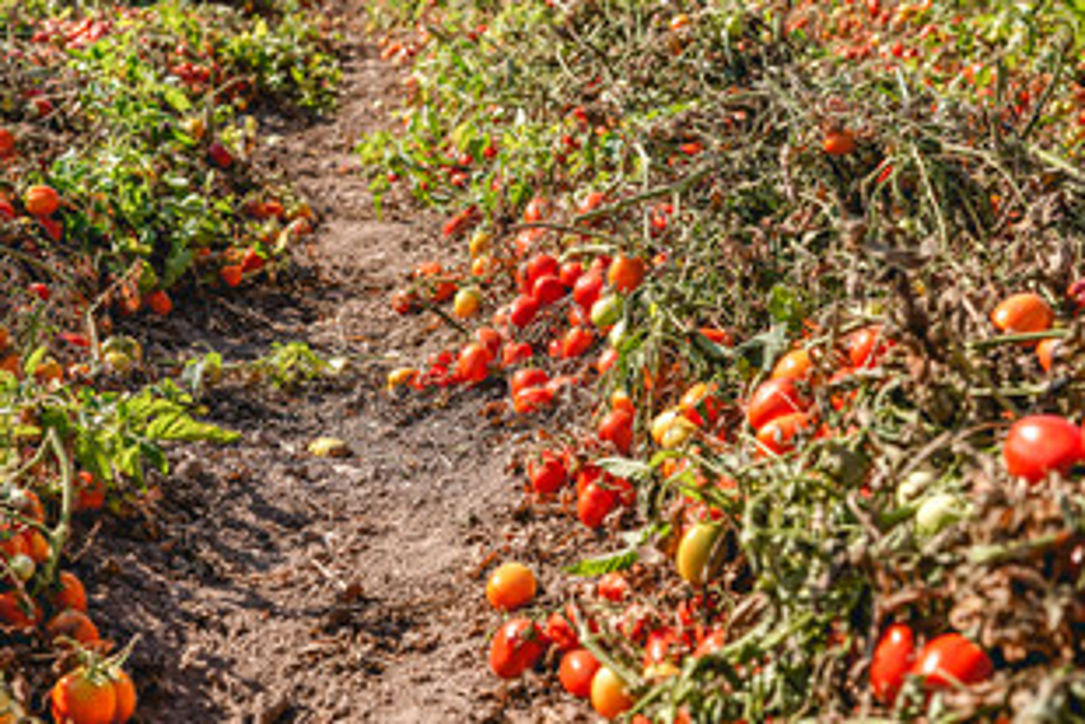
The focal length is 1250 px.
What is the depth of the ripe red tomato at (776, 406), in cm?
290.3
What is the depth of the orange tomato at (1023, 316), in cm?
244.9
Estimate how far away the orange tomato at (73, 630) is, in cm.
294.3
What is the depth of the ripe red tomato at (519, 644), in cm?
303.5
